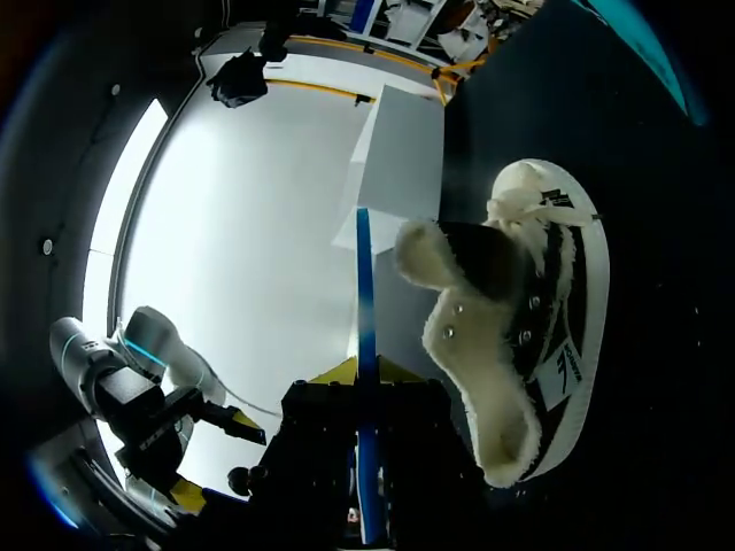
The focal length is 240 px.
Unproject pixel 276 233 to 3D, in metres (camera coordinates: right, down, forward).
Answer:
(-0.586, -0.248, 1.447)

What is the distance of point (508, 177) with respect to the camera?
15.5 centimetres

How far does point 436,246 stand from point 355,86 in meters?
2.230

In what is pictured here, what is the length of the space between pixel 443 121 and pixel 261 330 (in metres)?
1.466

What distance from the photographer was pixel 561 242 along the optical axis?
111 millimetres

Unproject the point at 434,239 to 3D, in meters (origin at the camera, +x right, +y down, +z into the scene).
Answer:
(0.031, -0.016, 0.111)

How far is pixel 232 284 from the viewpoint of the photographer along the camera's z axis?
1376 mm

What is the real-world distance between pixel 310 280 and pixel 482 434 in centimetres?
143.2

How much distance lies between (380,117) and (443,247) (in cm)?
38.2

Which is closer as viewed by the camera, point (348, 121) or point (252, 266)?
point (252, 266)

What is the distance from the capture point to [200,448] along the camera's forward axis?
114.9cm

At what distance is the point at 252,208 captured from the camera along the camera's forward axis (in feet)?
4.630

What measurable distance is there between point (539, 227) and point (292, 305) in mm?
1484

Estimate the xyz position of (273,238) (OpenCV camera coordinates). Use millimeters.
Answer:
(-599, -219, 1444)

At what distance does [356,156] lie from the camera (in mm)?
696

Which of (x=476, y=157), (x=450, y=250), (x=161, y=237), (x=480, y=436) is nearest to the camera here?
(x=450, y=250)

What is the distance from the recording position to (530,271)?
106 mm

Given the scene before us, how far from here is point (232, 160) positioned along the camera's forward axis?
1.374m

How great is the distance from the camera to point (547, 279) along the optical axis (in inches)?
4.16

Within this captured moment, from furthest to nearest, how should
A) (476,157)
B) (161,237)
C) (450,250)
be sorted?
(161,237)
(476,157)
(450,250)

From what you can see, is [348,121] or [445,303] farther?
[348,121]
